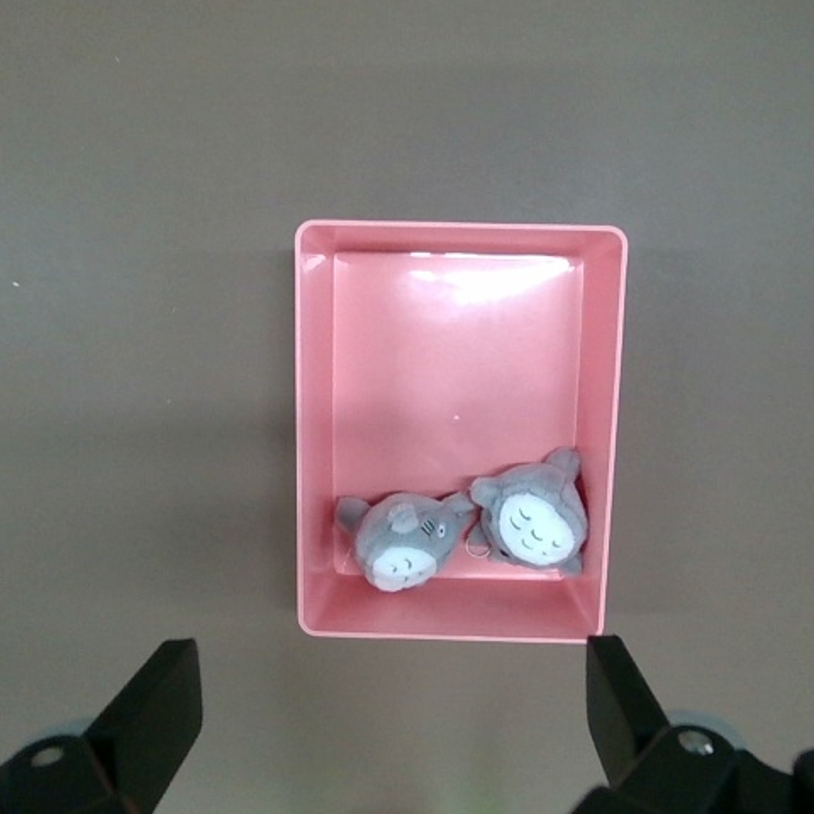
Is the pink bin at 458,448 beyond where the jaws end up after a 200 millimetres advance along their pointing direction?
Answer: Yes
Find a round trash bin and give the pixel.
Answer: I can't answer that: there isn't a round trash bin in the photo.
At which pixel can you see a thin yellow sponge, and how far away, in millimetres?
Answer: I don't see any thin yellow sponge in this image.
